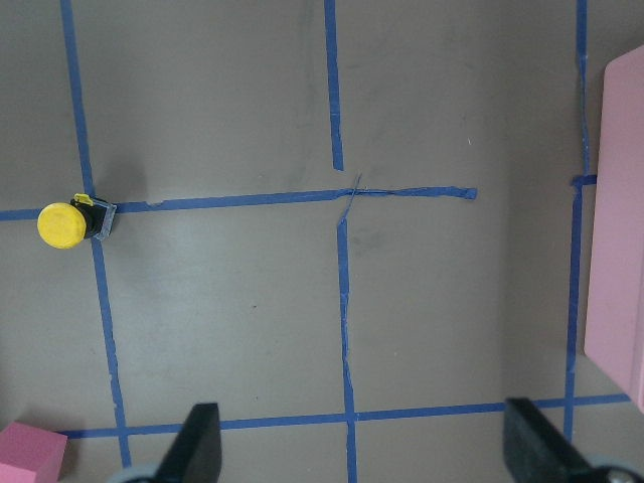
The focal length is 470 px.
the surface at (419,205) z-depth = 18.1 in
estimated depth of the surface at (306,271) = 18.5 in
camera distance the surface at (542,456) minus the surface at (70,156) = -13.0 in
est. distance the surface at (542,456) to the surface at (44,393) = 20.3 in
